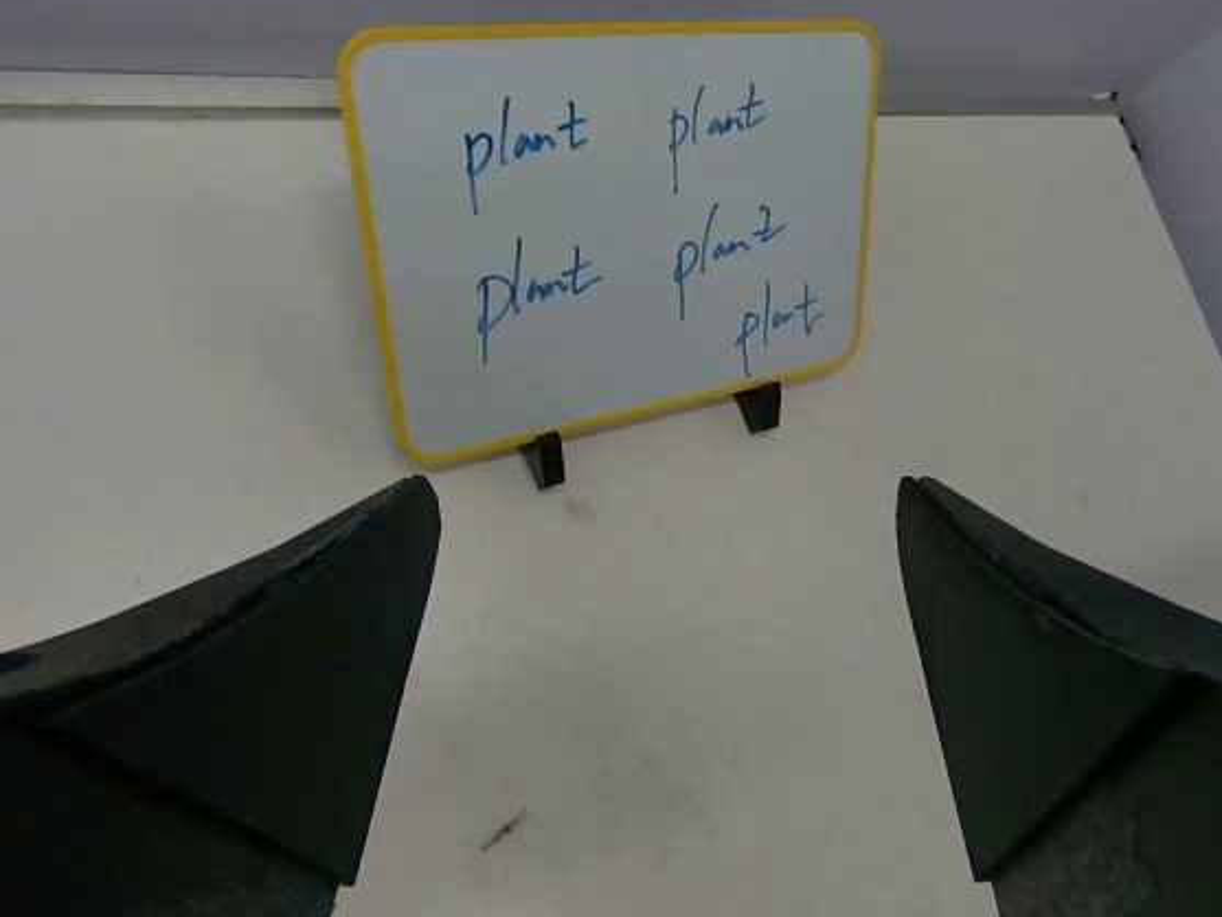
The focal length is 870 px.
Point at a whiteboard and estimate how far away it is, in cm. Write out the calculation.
Position in the image: (617, 213)
Opposite edges: (608, 28), (619, 420)
Size in the image = √((619 − 608)² + (420 − 28)²) = 392 px
Actual size ≈ 20.8 cm
Depth = focal length × actual size / size in the image = 870 × 20.8 / 392 = 46.2 cm
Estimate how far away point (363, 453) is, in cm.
46.1
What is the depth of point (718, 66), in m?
0.45
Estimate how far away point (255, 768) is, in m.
0.09
